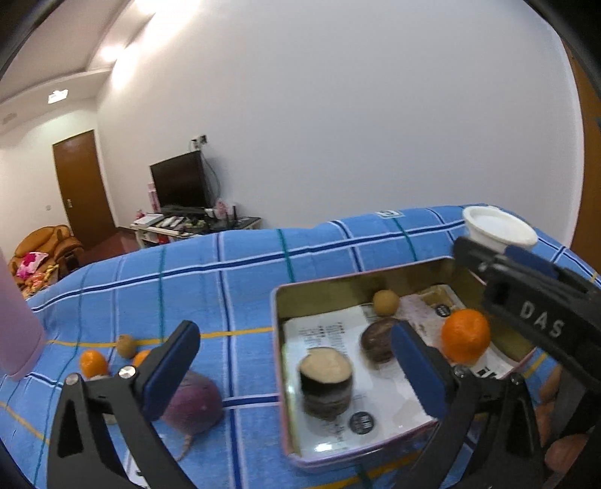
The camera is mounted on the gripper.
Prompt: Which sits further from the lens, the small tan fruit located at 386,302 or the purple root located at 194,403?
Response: small tan fruit

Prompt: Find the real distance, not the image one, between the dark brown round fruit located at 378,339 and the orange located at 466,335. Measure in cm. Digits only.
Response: 7.5

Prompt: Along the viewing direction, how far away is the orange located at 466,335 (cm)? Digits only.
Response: 13.7

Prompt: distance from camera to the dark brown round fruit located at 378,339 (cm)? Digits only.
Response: 16.5

